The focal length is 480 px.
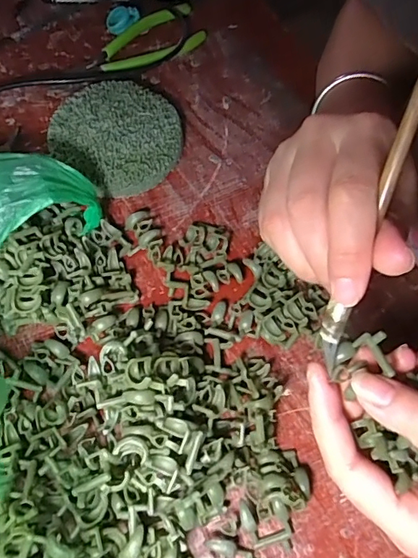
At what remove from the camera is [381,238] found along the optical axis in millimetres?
198

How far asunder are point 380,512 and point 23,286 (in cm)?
22.3

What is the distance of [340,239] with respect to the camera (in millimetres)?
198

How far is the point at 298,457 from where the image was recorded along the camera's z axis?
0.963 feet

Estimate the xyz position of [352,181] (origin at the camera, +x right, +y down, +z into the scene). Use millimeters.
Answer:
(59, -40, 195)

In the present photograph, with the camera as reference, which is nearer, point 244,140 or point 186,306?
point 186,306

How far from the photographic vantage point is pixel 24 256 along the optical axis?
291mm

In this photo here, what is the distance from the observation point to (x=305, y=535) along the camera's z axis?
27.7 centimetres

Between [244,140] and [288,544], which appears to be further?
[244,140]

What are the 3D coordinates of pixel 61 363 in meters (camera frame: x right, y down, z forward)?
(-0.092, 0.052, 0.296)

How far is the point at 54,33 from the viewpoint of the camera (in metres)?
0.437

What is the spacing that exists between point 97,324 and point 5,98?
0.783 feet

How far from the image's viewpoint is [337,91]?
348mm

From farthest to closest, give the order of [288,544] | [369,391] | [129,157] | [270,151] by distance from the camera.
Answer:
[270,151] → [129,157] → [288,544] → [369,391]

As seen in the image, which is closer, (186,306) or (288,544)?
(288,544)

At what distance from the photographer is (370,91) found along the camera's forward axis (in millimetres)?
344

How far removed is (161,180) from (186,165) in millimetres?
27

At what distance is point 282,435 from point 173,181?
0.657 feet

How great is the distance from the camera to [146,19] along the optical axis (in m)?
0.436

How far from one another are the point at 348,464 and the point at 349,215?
0.115m

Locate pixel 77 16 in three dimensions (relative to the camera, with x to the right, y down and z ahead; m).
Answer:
(-0.130, -0.261, 0.449)

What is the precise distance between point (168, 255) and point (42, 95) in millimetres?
200

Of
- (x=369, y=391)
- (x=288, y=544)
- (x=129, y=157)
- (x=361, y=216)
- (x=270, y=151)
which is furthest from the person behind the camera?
(x=270, y=151)
